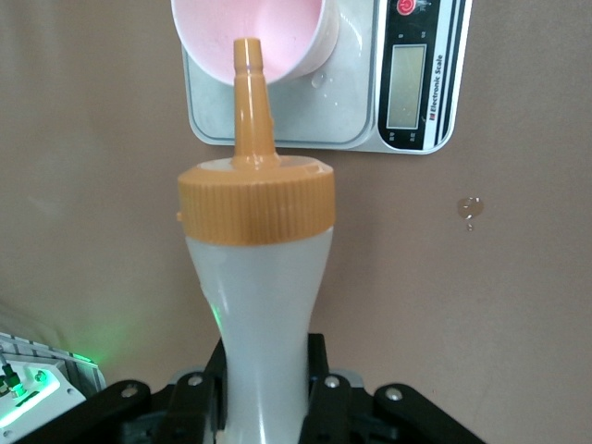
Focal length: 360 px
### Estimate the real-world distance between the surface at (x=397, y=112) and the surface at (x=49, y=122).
363 mm

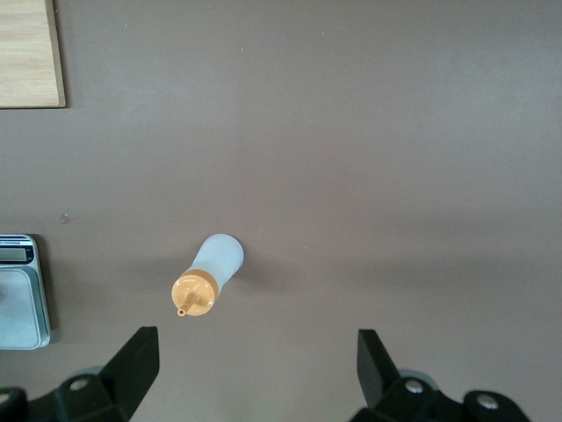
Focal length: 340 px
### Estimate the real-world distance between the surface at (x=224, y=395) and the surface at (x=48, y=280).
370 mm

